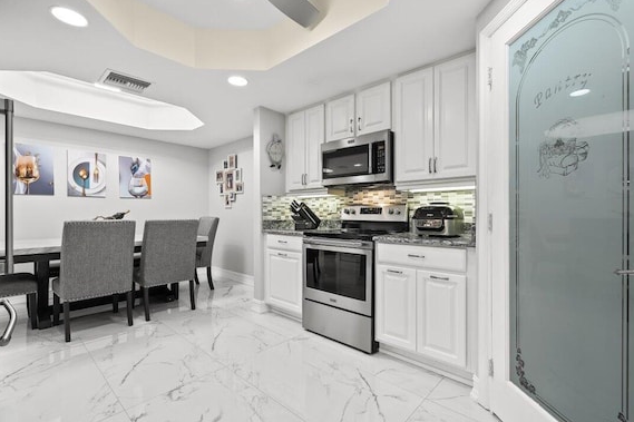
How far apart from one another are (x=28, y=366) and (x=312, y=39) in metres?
3.01

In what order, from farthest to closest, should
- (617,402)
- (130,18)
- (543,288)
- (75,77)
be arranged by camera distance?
(75,77) → (130,18) → (543,288) → (617,402)

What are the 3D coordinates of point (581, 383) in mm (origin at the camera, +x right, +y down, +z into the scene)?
(1007, 658, 1097)

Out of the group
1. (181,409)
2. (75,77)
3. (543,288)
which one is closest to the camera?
(543,288)

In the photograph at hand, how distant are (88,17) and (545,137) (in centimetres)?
261

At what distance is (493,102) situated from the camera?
1.61 metres

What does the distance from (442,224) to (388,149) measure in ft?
2.62

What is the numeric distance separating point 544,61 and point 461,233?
123cm

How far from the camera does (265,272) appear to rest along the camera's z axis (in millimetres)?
3297

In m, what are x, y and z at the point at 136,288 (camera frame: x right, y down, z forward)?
(-2.21, 0.96, 3.74)

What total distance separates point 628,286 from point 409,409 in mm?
1200

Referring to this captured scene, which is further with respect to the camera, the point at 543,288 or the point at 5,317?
the point at 5,317

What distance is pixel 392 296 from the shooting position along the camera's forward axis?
2158 mm

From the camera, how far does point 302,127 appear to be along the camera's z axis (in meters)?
3.33

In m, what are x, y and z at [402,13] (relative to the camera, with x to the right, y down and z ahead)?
(0.51, -1.17, 1.78)

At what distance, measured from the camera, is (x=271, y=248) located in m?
3.23

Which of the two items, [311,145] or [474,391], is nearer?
[474,391]

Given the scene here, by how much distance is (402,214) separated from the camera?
8.74ft

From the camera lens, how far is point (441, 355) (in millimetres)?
1908

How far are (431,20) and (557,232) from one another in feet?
4.68

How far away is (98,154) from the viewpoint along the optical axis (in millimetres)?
4421

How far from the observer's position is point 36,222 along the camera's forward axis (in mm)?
3973

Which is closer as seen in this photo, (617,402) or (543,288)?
(617,402)
